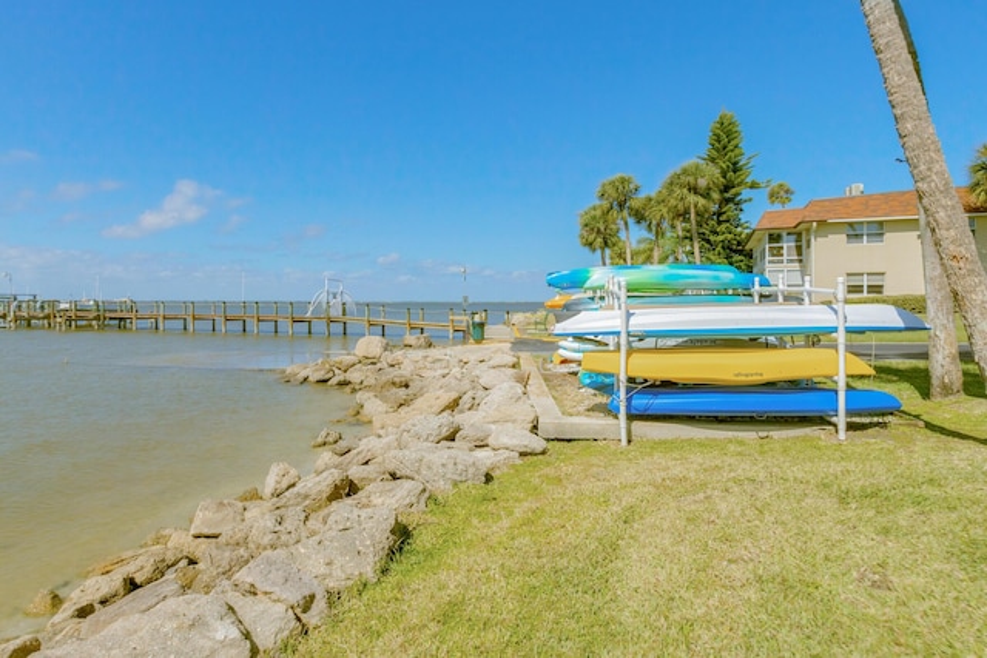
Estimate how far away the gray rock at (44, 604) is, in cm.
506.4
